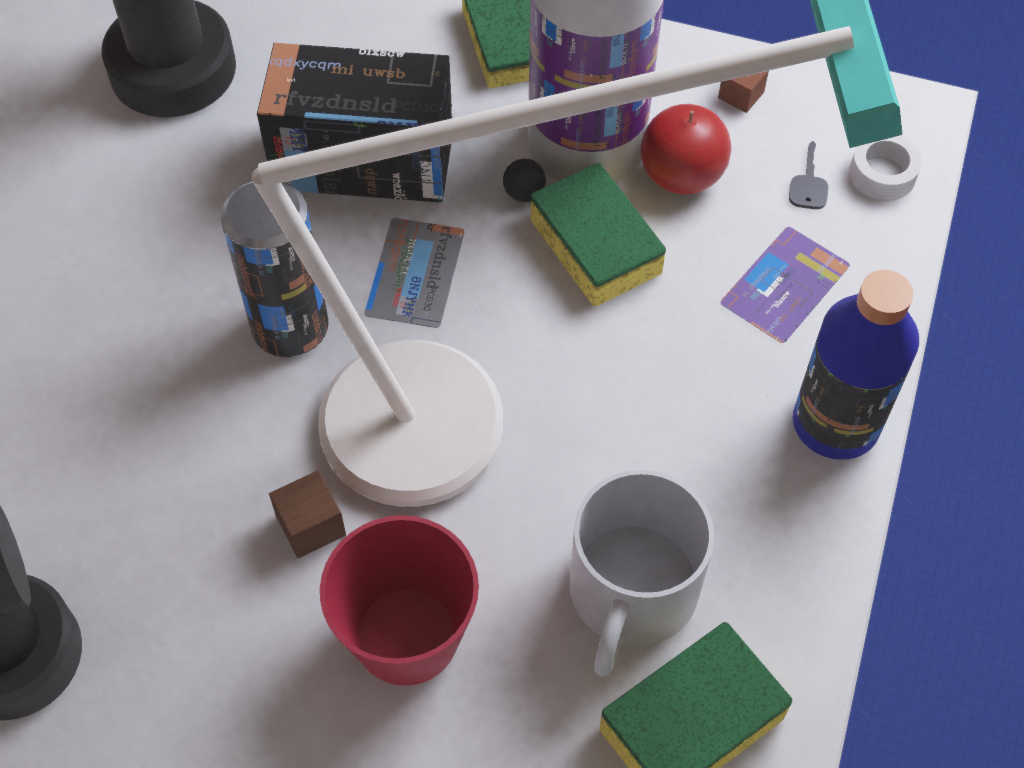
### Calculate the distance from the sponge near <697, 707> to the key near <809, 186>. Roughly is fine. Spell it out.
Forty-two centimetres.

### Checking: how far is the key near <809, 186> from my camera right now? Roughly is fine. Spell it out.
One hundred nine centimetres.

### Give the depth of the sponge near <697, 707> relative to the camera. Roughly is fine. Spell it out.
Eighty-six centimetres.

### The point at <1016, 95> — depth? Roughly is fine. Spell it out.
Two hundred two centimetres.

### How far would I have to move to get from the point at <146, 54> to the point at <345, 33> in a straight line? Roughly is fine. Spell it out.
Sixteen centimetres.

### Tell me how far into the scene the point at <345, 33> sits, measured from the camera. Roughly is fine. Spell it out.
One hundred seventeen centimetres.

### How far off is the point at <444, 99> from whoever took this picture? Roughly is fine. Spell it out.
One hundred four centimetres.

